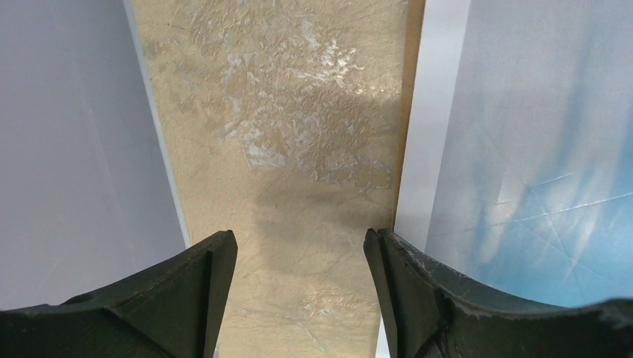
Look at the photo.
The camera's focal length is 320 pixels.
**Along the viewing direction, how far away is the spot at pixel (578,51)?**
10.2 cm.

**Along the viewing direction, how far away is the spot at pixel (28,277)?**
15.9 cm.

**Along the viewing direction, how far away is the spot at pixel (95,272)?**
19.1 cm.

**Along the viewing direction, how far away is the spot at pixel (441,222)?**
13.6 cm.

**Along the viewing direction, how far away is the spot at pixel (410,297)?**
10.0 cm.

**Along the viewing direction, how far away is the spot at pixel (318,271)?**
16.9 cm.

